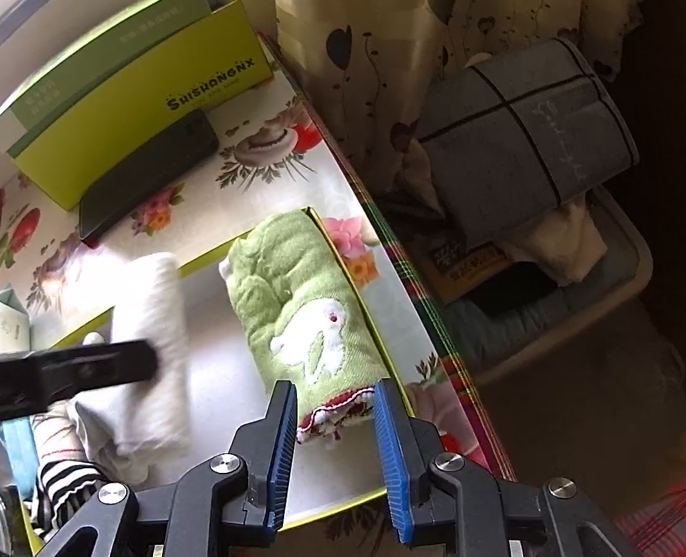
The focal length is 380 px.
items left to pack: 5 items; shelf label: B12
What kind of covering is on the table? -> A tablecloth with flowers and vegetables.
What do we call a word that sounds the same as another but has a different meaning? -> It is called a homophone.
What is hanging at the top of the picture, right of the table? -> It is a pale curtain with a dark heart-shaped pattern.
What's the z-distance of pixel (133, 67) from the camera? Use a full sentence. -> From the viewpoint of this photo, pixel (133, 67) is 0.262 metres away.
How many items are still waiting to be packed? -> 5 items
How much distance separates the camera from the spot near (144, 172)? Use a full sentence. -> From the viewpoint of this photo, the spot near (144, 172) is 0.305 metres away.
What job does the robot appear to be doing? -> Sorting folded cloth items in a box.
